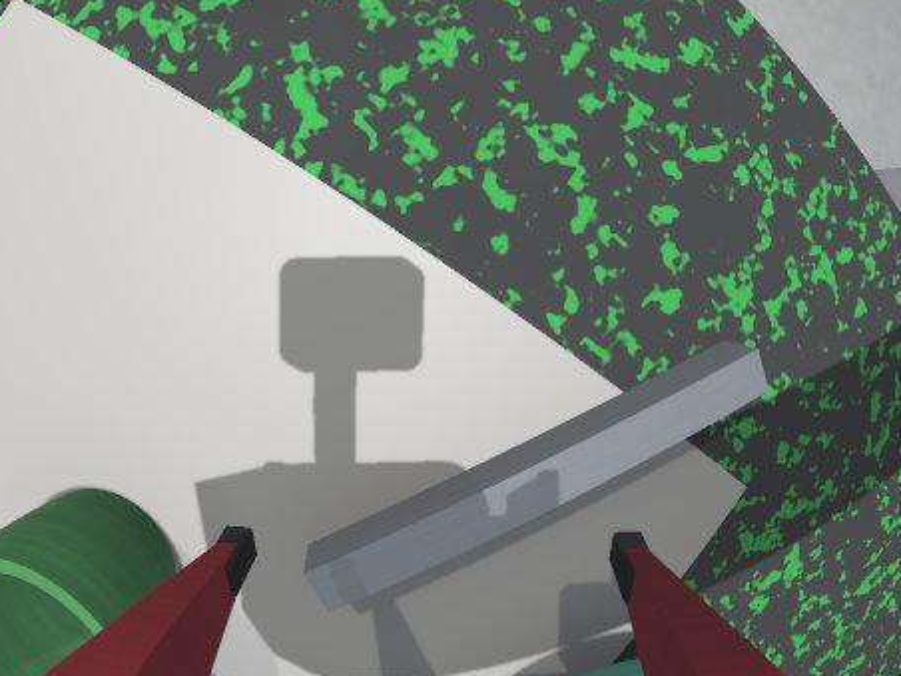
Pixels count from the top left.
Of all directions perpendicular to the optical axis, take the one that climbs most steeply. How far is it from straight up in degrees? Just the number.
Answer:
79
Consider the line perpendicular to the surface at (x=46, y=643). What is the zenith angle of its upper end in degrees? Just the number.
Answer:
84
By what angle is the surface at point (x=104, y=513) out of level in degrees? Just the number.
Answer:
82
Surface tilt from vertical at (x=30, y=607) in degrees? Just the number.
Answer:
7
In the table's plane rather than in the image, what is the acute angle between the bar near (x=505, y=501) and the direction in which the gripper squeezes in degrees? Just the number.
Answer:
24
